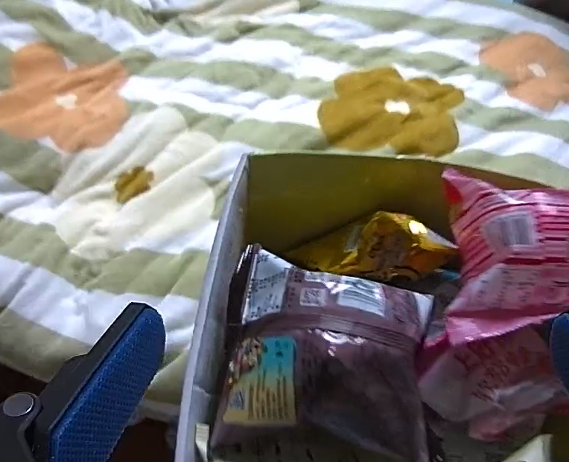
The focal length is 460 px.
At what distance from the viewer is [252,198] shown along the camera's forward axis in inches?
12.62

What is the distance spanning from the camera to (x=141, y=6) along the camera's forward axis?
2.748 ft

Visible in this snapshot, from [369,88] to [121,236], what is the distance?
50.4cm

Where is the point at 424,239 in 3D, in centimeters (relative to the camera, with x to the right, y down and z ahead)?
(9.1, 0.7, 29.1)

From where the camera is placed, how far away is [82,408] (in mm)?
81

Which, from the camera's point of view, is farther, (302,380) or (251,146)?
(251,146)

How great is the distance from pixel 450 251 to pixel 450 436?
0.421 feet

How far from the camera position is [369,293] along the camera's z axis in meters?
0.226

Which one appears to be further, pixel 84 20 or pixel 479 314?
pixel 84 20

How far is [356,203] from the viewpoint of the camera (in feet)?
1.102

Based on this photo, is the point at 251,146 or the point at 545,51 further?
the point at 545,51

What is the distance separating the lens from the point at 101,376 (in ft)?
0.294

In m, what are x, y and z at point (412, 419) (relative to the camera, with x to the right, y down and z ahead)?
(0.059, 0.094, 0.204)

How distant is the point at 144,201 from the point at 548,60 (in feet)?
3.084

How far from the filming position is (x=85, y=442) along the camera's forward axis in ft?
0.264

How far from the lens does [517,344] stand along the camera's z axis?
0.797 ft

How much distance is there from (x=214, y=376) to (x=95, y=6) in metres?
0.828

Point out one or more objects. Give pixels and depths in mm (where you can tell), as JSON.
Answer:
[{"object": "snack box", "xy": [240, 245]}, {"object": "bed", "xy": [210, 96], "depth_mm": 746}, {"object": "purple packet", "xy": [322, 356], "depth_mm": 201}]
